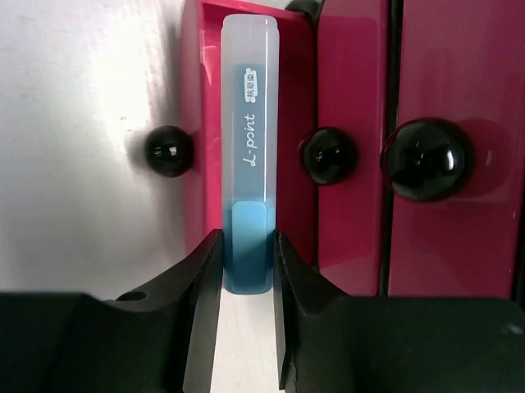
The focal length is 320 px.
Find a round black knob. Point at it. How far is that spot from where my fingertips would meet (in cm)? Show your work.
Where the fingertips would meet: at (249, 237), depth ~ 14.9 cm
Round black knob: at (427, 157), depth ~ 10.6 cm
Forward = object depth - fingertip depth = 10.6 - 14.9 = -4.3 cm
Right of the fingertips ~ 6.1 cm
Down from the fingertips ~ -3.1 cm
Straight-line distance = sqrt(forward**2 + right**2 + down**2) = sqrt((-4.3)**2 + 6.1**2 + (-3.1)**2) = 8.1 cm
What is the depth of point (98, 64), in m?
0.20
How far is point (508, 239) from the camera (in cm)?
10.1
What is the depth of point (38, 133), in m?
0.19
